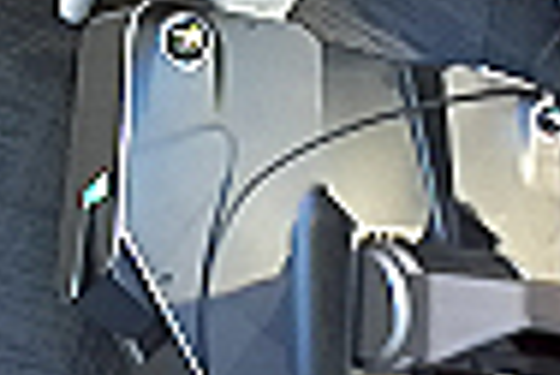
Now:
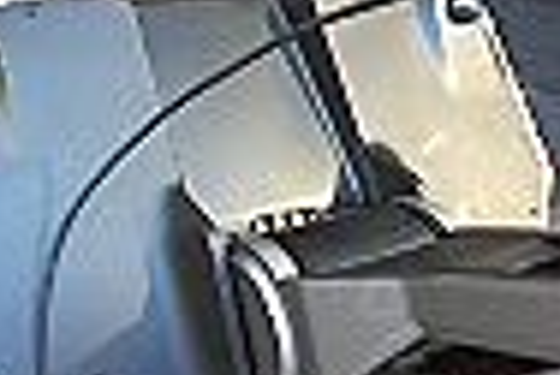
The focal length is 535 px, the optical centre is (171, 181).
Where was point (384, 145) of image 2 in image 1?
[472, 206]
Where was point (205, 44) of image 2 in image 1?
[352, 87]
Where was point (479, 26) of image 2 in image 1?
[559, 141]
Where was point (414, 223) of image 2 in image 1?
[499, 264]
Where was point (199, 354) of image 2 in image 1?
[318, 316]
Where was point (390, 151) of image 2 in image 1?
[475, 212]
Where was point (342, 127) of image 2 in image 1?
[441, 183]
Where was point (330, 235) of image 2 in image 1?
[442, 254]
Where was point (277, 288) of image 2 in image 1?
[406, 279]
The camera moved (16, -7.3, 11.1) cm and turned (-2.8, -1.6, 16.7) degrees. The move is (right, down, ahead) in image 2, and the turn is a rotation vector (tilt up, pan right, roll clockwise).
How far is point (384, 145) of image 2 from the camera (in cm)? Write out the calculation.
Same point in image 1: (472, 206)
Lens distortion: small
Without the rotation = (472, 206) rotated by (2.8, 1.6, -16.7) degrees = (483, 89)
Parallax in x = 483 − 384 = 99 px
Pixels from centre = 483 − 171 = 312 px
Depth = (focal length × move right − pixels from centre × move ahead) / parallax = (535 × 16 − 312 × 11.1) / 99 = (8560 − 3463.2) / 99 = 5096.8 / 99 = 51.5 cm
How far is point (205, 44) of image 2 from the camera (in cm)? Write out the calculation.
Same point in image 1: (352, 87)
Lens distortion: small
Without the rotation = (352, 87) rotated by (2.8, 1.6, -16.7) degrees = (332, 8)
Parallax in x = 332 − 205 = 127 px
Pixels from centre = 332 − 171 = 161 px
Depth = (focal length × move right − pixels from centre × move ahead) / parallax = (535 × 16 − 161 × 11.1) / 127 = (8560 − 1787.1) / 127 = 6772.9 / 127 = 53.3 cm
